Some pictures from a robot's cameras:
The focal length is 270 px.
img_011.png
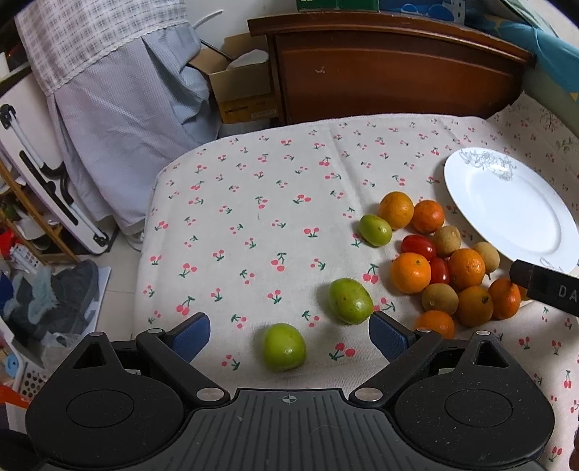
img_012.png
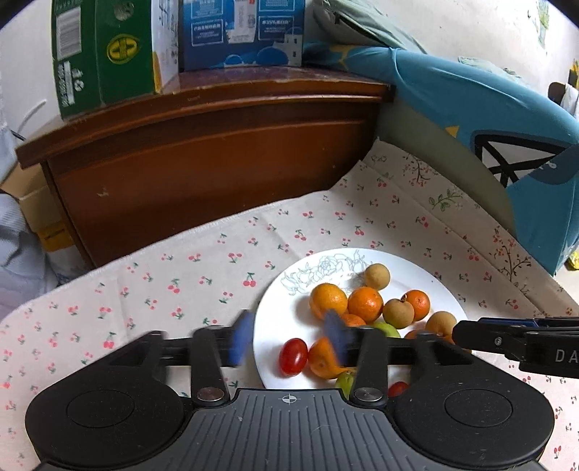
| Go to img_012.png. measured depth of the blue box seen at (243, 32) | 379 mm |
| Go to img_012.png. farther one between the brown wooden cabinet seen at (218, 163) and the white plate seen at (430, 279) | the brown wooden cabinet |
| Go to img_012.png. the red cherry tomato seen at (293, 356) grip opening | 21 mm |
